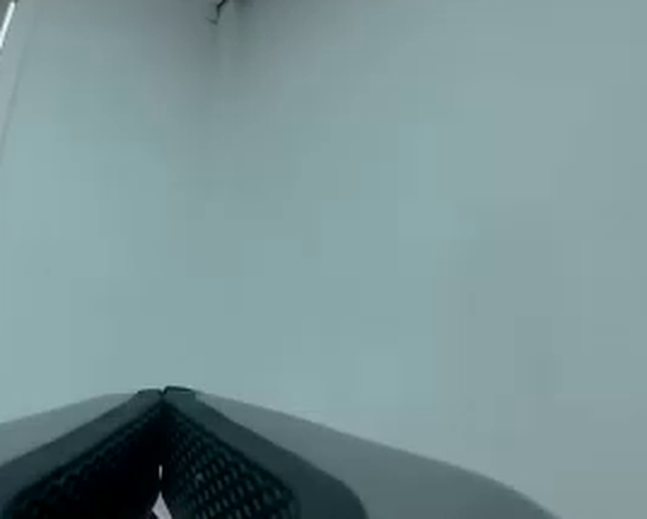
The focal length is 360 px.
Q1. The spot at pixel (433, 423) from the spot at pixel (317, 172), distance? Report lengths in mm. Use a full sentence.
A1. The segment joining the spot at pixel (433, 423) and the spot at pixel (317, 172) has a length of 872 millimetres.

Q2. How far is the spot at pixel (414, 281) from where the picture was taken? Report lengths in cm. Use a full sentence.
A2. In camera coordinates, the spot at pixel (414, 281) has a depth of 110.4 centimetres.

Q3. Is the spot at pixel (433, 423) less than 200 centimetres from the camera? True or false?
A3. True

